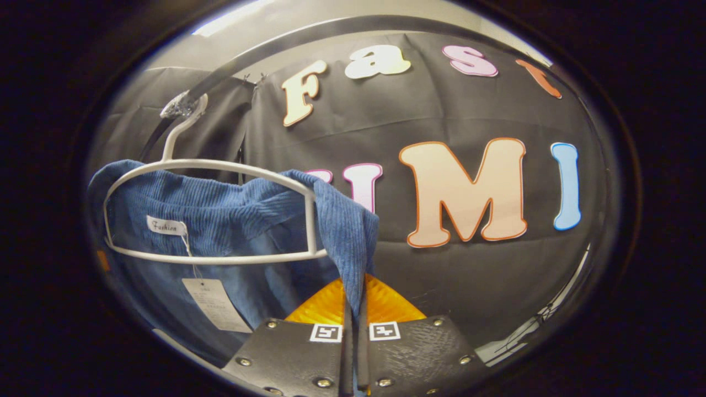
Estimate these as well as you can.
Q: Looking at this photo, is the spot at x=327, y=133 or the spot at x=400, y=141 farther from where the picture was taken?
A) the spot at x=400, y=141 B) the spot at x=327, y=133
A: B
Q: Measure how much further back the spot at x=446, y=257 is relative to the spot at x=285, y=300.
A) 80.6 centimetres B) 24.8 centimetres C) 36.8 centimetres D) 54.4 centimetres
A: B
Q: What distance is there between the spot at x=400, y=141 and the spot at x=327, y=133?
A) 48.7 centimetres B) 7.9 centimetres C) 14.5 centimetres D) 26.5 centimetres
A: D
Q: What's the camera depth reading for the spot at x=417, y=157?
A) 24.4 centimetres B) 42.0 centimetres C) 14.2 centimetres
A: B
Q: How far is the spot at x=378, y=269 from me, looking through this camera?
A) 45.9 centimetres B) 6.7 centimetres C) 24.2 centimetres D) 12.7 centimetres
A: A
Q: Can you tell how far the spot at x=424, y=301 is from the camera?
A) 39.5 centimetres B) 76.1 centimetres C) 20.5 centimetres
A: A
